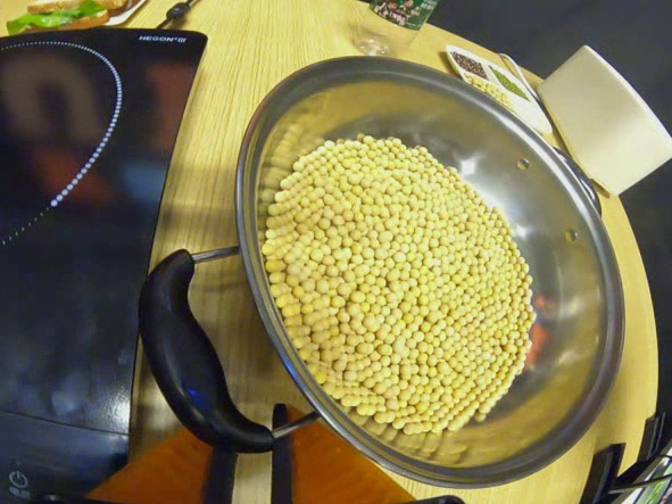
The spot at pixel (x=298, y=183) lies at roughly 0.194 m from the camera.
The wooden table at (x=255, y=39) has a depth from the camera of 0.277 m.
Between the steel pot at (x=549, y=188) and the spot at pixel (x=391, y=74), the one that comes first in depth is the spot at pixel (x=391, y=74).
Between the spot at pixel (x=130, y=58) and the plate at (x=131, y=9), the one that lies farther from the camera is the plate at (x=131, y=9).
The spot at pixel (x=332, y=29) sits 0.335 m from the camera.
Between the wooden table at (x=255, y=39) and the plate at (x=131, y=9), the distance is 0.130 m.
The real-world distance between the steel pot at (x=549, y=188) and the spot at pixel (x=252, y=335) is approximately 0.248 m.
